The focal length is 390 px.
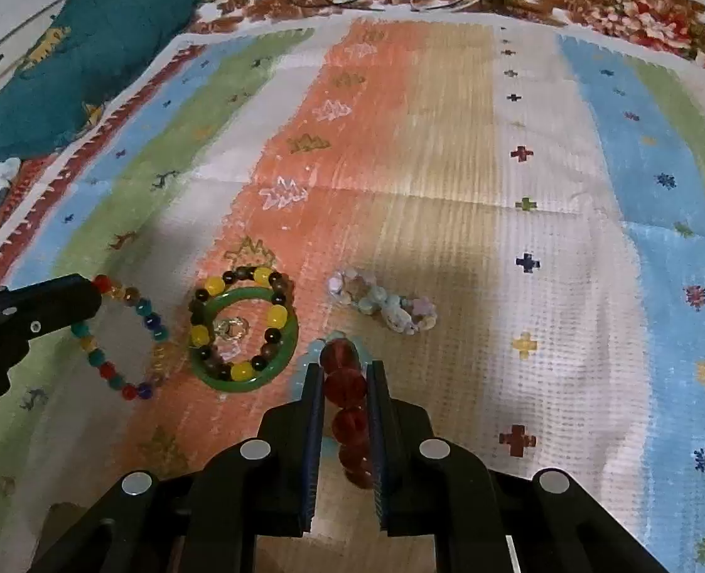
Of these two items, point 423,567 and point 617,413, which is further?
point 617,413

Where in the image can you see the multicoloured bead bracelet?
(126,338)

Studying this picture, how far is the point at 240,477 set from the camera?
6.7cm

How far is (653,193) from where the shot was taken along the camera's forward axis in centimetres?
25.2

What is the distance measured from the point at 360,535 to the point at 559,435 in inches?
4.54

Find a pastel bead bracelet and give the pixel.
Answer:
[383,308]

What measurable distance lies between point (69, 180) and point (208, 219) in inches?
11.78

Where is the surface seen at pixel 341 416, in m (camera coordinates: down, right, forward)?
(0.043, -0.004, 0.123)

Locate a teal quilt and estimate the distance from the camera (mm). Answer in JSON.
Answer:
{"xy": [88, 67], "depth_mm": 503}

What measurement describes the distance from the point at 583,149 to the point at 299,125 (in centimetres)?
28.0

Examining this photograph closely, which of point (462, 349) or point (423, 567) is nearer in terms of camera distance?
point (423, 567)

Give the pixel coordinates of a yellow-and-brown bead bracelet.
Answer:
(238,318)

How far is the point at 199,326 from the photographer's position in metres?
0.235

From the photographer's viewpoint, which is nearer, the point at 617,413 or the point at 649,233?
the point at 617,413

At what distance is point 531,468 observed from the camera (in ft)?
0.545

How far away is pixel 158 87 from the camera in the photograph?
1.726ft

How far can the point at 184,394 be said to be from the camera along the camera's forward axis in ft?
0.723

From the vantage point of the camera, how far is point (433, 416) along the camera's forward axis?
0.637 ft

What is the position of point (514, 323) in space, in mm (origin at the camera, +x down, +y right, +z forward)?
(22, 97, 216)

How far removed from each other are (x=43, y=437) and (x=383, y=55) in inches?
21.59

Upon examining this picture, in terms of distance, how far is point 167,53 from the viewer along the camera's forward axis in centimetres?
60.8
